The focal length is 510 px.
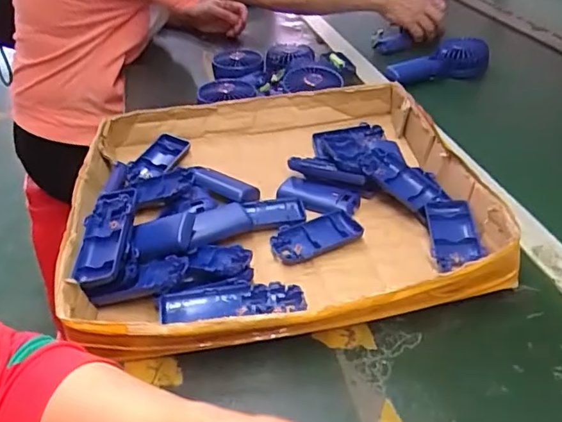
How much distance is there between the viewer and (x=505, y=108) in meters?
1.032

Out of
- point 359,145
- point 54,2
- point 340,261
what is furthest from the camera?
point 54,2

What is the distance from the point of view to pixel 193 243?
1.679 feet

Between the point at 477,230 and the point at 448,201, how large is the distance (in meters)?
0.052

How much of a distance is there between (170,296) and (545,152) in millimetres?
952

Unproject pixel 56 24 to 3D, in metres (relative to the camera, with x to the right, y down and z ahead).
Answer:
(-0.357, -0.296, 0.812)

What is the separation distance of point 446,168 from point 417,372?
24.9 centimetres

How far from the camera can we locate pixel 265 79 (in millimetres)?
783

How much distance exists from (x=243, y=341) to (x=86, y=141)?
602 mm

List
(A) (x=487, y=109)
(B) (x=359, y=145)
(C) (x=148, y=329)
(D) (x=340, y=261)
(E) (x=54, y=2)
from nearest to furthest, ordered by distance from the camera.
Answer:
1. (C) (x=148, y=329)
2. (D) (x=340, y=261)
3. (B) (x=359, y=145)
4. (E) (x=54, y=2)
5. (A) (x=487, y=109)

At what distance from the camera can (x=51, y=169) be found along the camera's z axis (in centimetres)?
99.8

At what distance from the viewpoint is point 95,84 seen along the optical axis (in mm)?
892

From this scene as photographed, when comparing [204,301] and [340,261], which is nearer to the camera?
[204,301]

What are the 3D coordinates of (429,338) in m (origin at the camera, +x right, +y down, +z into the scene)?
(0.128, 0.111, 0.442)

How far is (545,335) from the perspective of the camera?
0.439m

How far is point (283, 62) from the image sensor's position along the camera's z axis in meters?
0.852

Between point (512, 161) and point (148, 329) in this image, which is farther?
point (512, 161)

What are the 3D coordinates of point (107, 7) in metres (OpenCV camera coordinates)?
(-0.268, -0.316, 0.791)

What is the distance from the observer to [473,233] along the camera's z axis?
19.63 inches

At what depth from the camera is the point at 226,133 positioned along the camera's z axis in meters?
0.694

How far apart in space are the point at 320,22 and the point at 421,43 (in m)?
0.212

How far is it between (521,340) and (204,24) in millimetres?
842
